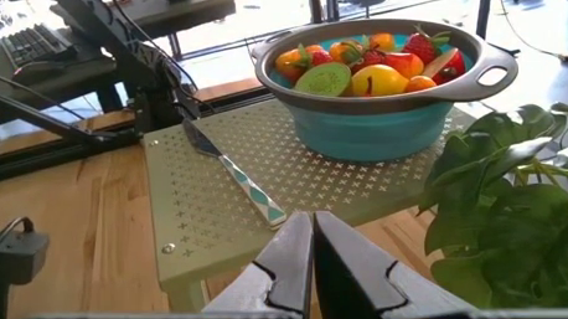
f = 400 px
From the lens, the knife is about 12.0 inches away.
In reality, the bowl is 6.7 inches wide.
